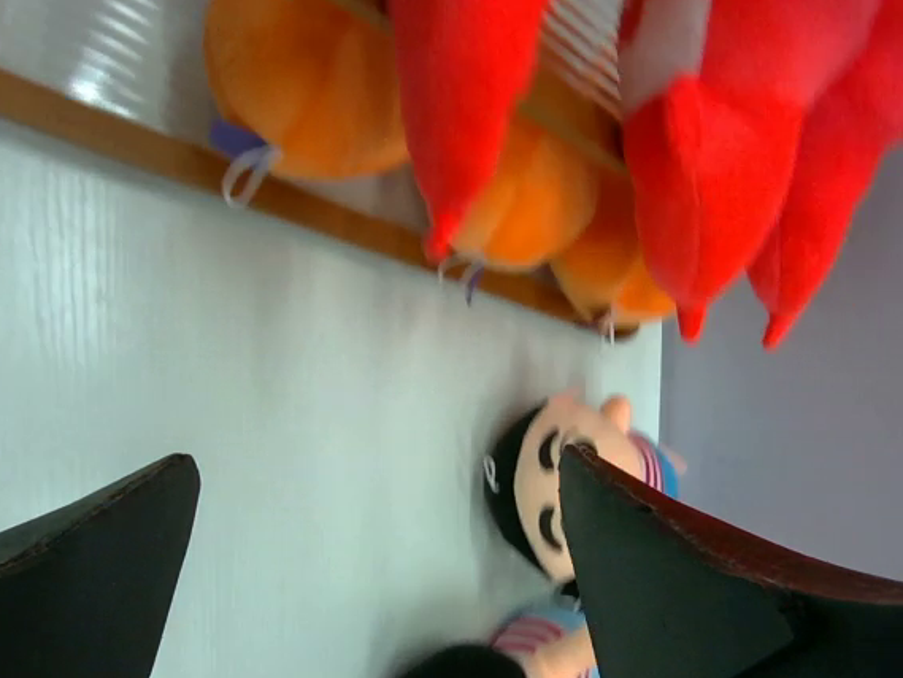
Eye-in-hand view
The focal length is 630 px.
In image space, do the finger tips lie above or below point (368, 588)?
above
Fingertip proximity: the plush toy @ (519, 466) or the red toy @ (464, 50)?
the red toy
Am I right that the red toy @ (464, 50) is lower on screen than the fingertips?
no
